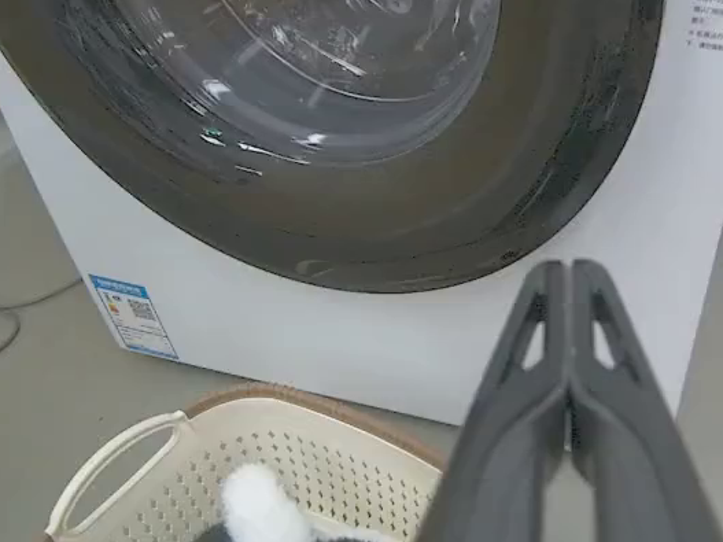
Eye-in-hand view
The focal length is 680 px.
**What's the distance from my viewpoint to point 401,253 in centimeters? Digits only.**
50.6

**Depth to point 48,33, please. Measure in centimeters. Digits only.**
54.8

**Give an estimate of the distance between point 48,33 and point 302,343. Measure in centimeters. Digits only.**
33.0

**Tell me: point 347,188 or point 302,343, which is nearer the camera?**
point 347,188

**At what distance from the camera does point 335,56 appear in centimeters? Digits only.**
52.6

